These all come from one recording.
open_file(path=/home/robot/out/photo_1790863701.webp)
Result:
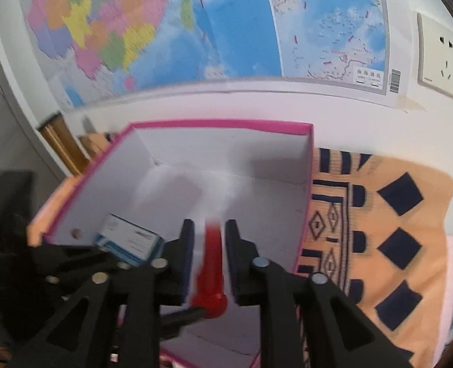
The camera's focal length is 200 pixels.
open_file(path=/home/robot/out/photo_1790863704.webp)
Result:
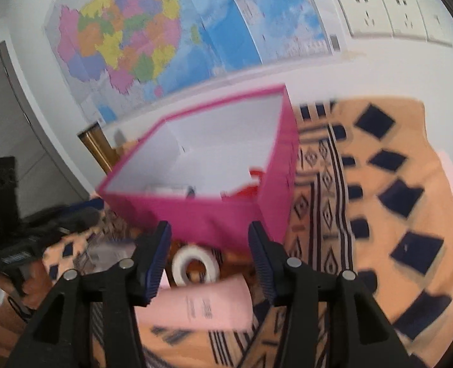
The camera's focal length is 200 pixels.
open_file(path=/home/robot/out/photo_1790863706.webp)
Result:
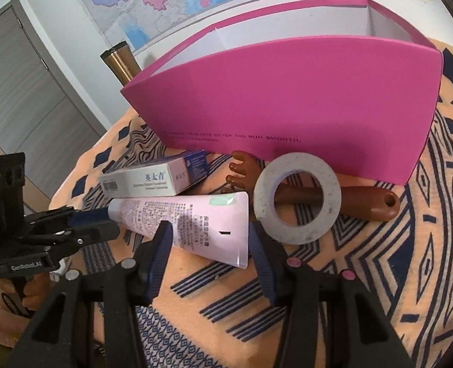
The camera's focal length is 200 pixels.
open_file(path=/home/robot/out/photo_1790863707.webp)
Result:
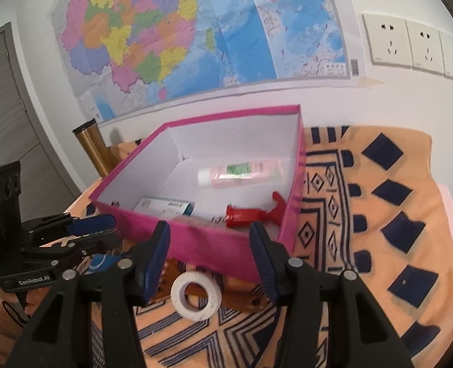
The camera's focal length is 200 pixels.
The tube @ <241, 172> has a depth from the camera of 14in.
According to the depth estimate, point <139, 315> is 8in from the camera.
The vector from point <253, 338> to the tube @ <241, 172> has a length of 11in.
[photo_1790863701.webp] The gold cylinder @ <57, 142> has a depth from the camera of 14in.
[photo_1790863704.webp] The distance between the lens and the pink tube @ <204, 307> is 7in.
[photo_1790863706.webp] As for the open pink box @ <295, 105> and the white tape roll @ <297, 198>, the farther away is the white tape roll.
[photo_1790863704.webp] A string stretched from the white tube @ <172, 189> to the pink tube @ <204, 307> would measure 9in.
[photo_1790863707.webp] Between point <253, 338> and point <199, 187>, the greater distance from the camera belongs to point <199, 187>.
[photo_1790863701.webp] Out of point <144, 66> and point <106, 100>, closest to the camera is point <144, 66>.
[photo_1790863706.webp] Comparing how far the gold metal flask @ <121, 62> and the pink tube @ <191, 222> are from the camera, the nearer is the pink tube.
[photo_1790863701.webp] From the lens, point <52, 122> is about 13in away.
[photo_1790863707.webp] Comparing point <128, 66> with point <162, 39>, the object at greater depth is point <128, 66>.
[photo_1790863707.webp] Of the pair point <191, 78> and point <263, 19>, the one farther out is point <191, 78>.
